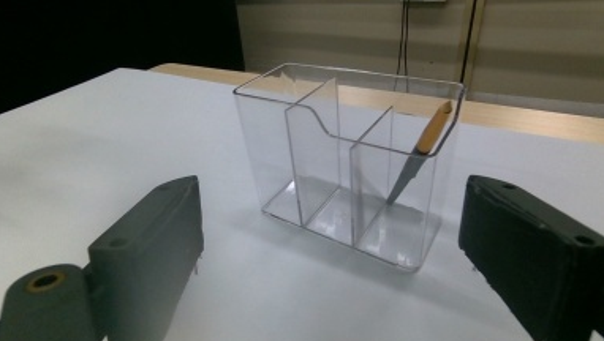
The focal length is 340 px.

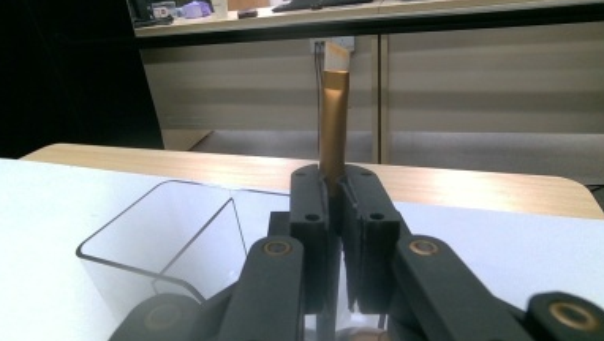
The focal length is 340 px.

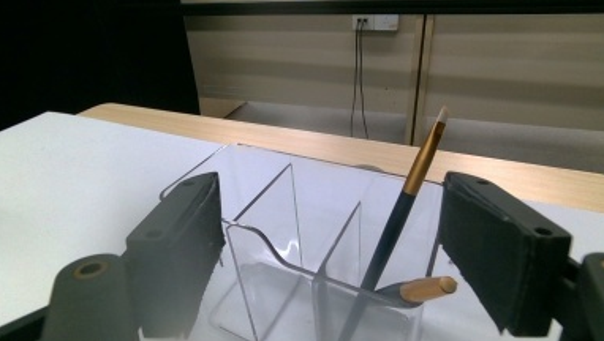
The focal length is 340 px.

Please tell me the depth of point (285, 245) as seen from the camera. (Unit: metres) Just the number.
0.212
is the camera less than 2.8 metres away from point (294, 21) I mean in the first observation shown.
Yes
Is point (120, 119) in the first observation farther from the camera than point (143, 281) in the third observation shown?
Yes
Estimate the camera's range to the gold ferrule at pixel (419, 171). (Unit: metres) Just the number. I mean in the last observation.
0.152
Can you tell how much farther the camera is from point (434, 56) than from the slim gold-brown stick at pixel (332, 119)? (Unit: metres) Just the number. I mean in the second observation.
1.173
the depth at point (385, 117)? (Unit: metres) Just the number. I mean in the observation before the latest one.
1.444
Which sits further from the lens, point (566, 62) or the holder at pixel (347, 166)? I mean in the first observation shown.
point (566, 62)
